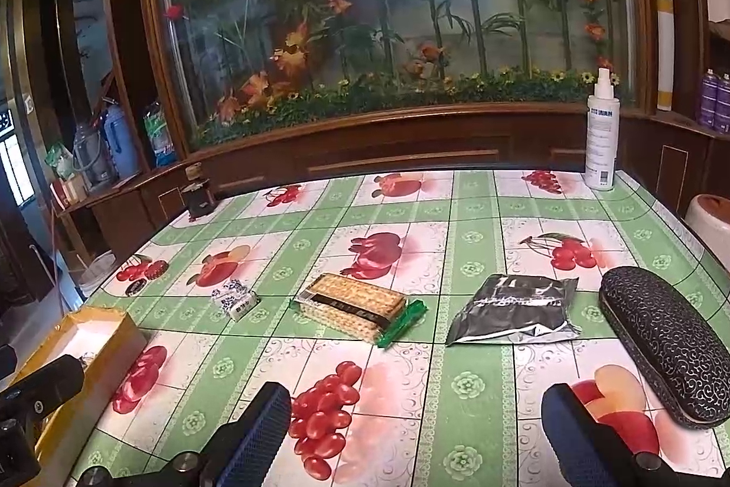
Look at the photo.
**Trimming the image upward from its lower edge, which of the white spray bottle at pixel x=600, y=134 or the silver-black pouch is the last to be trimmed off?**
The white spray bottle.

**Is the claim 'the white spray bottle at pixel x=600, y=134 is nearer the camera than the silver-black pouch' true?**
No.

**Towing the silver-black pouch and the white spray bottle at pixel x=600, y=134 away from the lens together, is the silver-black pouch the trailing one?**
Yes.

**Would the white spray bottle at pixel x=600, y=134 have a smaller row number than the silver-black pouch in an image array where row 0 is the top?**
Yes.

